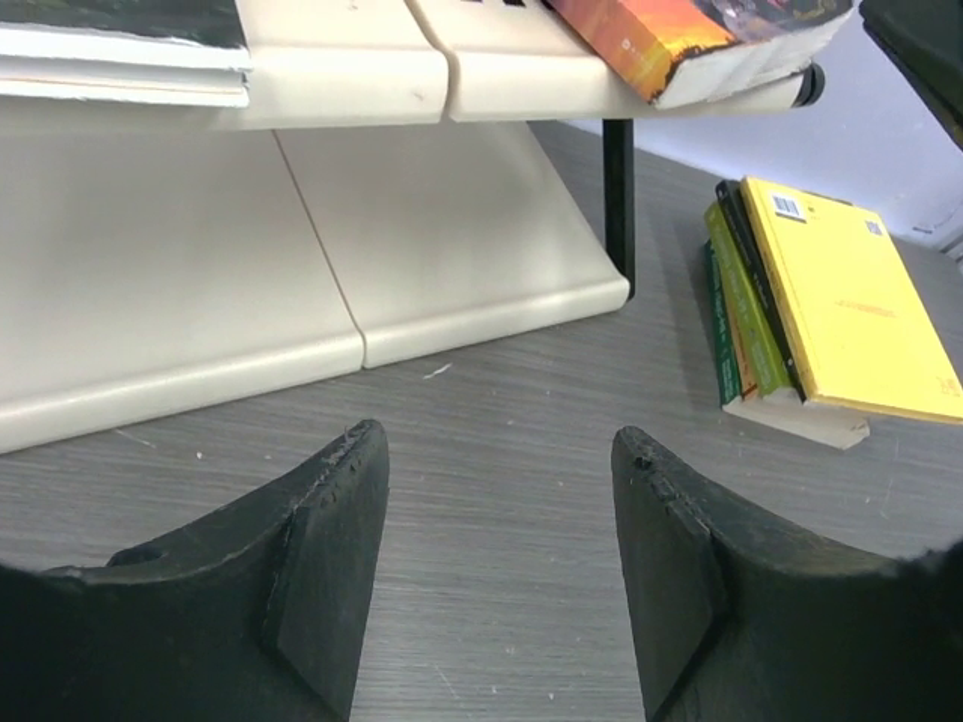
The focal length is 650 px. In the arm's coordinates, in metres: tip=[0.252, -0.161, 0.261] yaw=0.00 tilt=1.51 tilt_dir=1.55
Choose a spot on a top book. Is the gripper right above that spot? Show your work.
Top book: pixel (692, 51)
Going straight down, the gripper lands at: (315, 661)
Gap right in the picture ≈ 0.078 m
Gap up in the picture ≈ 0.194 m
Picture right, in the arm's axes = (cos(yaw), sin(yaw)) = (cos(0.00), sin(0.00)) = (1.000, 0.000)
Picture up, in the arm's axes = (-sin(yaw), cos(yaw)) = (0.000, 1.000)
Move = gap right × picture right + gap up × picture up = 0.078 × (1.000, 0.000) + 0.194 × (0.000, 1.000) = (0.078, 0.194) m
Goal = tip + move = (0.252, -0.161) + (0.078, 0.194) = (0.330, 0.033) m
Distance to move = √(0.078² + 0.194²) = 0.209 m
Lined up (within 0.02 m)? 0.209 ≥ 0.02, so no
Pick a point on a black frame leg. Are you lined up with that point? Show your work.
Black frame leg: pixel (622, 247)
Going straight down, the gripper lands at: (315, 661)
Gap right in the picture ≈ 0.181 m
Gap up in the picture ≈ 0.316 m
Picture right, in the arm's axes = (cos(yaw), sin(yaw)) = (cos(0.00), sin(0.00)) = (1.000, 0.000)
Picture up, in the arm's axes = (-sin(yaw), cos(yaw)) = (0.000, 1.000)
Move = gap right × picture right + gap up × picture up = 0.181 × (1.000, 0.000) + 0.316 × (0.000, 1.000) = (0.181, 0.316) m
Goal = tip + move = (0.252, -0.161) + (0.181, 0.316) = (0.433, 0.155) m
Distance to move = √(0.181² + 0.316²) = 0.364 m
Lined up (within 0.02 m)? 0.364 ≥ 0.02, so no
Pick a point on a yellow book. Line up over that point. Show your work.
Yellow book: pixel (873, 367)
Going straight down, the gripper lands at: (315, 661)
Gap right in the picture ≈ 0.347 m
Gap up in the picture ≈ 0.205 m
Picture right, in the arm's axes = (cos(yaw), sin(yaw)) = (cos(0.00), sin(0.00)) = (1.000, 0.000)
Picture up, in the arm's axes = (-sin(yaw), cos(yaw)) = (0.000, 1.000)
Move = gap right × picture right + gap up × picture up = 0.347 × (1.000, 0.000) + 0.205 × (0.000, 1.000) = (0.347, 0.205) m
Goal = tip + move = (0.252, -0.161) + (0.347, 0.205) = (0.599, 0.044) m
Distance to move = √(0.347² + 0.205²) = 0.403 m
Already lined up (within 0.02 m)? 0.403 ≥ 0.02, so no
